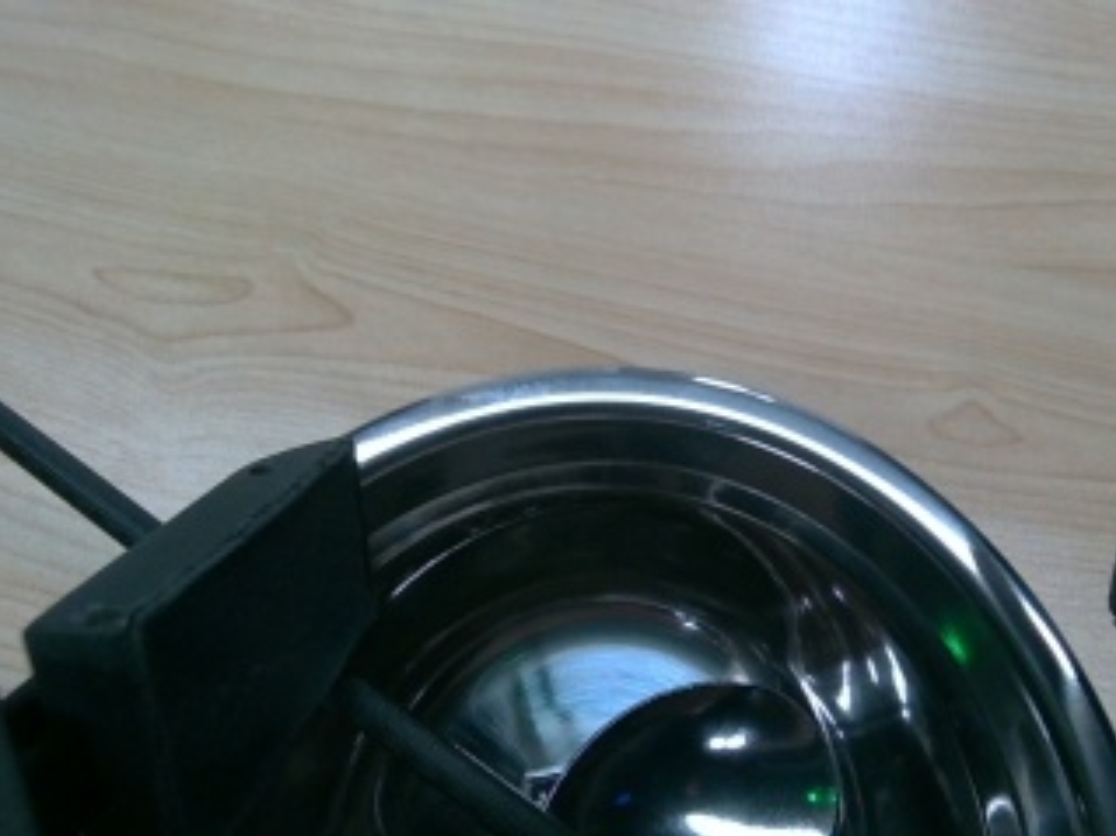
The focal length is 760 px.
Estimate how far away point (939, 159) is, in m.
0.209
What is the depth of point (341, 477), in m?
0.078
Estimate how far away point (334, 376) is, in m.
0.170
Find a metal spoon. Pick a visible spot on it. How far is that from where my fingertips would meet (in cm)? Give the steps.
Where the fingertips would meet: at (730, 463), depth ≈ 11.2 cm
Metal spoon: at (711, 767), depth ≈ 12.4 cm
Ahead = object depth − fingertip depth = 12.4 − 11.2 = 1.2 cm
Right of the fingertips ≈ -0.2 cm
Down from the fingertips ≈ 5.0 cm
Straight-line distance = √(ahead² + right² + down²) = √(1.2² + (-0.2)² + 5.0²) = 5.1 cm
